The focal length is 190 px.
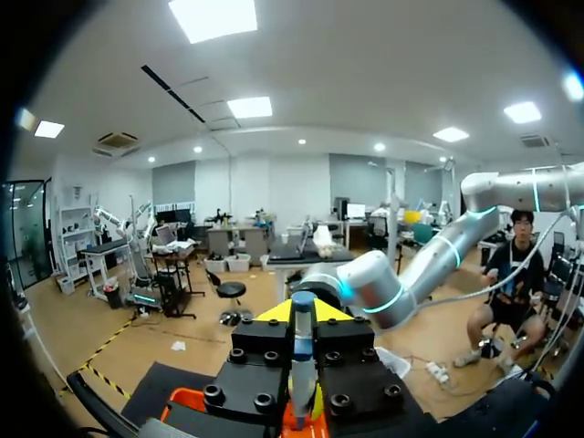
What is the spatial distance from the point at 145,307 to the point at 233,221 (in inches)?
119.19

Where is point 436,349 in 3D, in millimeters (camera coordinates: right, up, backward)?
(1152, -1037, -1100)

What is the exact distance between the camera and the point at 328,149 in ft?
14.59

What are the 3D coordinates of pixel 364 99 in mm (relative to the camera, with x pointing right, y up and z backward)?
(872, 1771, -2145)

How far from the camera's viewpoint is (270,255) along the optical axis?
1.53 metres

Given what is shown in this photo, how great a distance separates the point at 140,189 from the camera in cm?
405.5

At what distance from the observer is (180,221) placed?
4.57 metres

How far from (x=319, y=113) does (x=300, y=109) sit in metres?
0.33

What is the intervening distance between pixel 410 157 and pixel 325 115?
10.673 ft

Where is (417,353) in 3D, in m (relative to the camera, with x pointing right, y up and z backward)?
(0.960, -1.036, -1.137)

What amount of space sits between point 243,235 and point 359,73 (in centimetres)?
337.1

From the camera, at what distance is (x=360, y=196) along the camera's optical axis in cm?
512.4

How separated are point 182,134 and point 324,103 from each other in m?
2.66

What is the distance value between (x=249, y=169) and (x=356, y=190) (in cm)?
287.4

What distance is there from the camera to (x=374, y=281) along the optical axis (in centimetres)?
33.8

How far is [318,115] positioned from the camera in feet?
9.16

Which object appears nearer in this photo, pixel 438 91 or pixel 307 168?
pixel 438 91

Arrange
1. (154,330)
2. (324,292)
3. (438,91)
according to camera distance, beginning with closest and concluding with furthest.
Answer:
(324,292) < (154,330) < (438,91)

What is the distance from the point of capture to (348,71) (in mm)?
1542

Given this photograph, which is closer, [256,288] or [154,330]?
[154,330]

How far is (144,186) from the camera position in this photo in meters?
4.26

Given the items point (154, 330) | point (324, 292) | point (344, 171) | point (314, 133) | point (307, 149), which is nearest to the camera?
point (324, 292)

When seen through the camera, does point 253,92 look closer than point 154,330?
No
